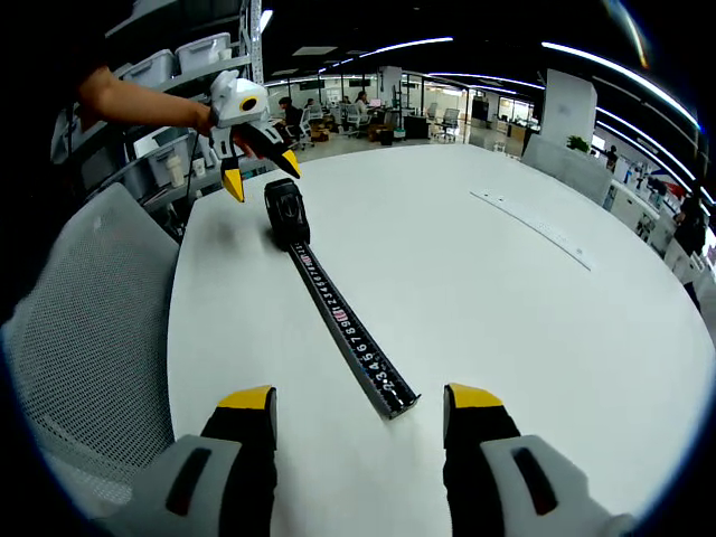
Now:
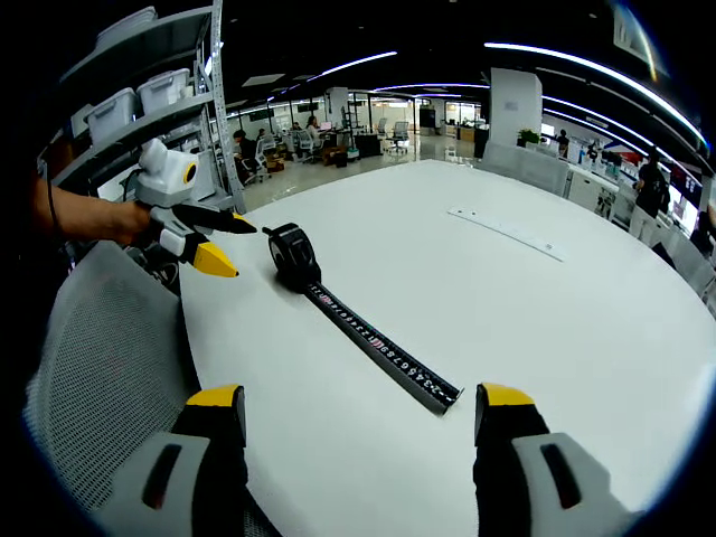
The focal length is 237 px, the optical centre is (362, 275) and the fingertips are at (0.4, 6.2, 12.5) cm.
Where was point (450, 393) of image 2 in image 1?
[404, 396]
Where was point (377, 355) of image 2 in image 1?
[335, 329]
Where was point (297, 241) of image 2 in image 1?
[286, 195]
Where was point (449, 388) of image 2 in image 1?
[404, 389]
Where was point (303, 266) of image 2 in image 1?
[290, 223]
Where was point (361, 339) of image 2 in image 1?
[325, 308]
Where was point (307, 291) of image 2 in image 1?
[290, 249]
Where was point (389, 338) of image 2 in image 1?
[355, 312]
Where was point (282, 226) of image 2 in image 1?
[279, 180]
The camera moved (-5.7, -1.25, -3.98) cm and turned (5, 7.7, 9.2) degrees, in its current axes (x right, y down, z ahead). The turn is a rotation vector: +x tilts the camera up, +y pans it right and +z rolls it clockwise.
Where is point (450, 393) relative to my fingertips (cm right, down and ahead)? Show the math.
In image 1: (404, 396)
Lens distortion: too large to triangulate
Depth by eye ≈ 19.0 cm
Right of the camera ≈ 8.2 cm
Down from the camera ≈ 11.0 cm
From the fingertips = (right, down, depth) - fingertips = (8.2, 11.0, 19.0) - (0.4, 6.2, 12.5) = (7.8, 4.8, 6.5) cm
Between the fingers? no
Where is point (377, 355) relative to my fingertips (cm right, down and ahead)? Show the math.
In image 1: (335, 329)
Lens distortion: small
Corrected for the turn = (335, 329) rotated by (-5, -7.7, -9.2) degrees = (312, 359)
Disparity in x = 312 - 377 = -65 px
Pixels from centre = 312 - 362 = -50 px
Depth = (focal length × move right - pixels from centre × move ahead) / disparity = (237 × (-5.7) - (-50) × (-3.98)) / (-65) = (-1350.9 - 199) / (-65) = -1549.9 / (-65) = 23.8 cm
Right of the camera ≈ 1.6 cm
Down from the camera ≈ 8.3 cm
From the fingertips = (right, down, depth) - fingertips = (1.6, 8.3, 23.8) - (0.4, 6.2, 12.5) = (1.2, 2.1, 11.3) cm
Between the fingers? no
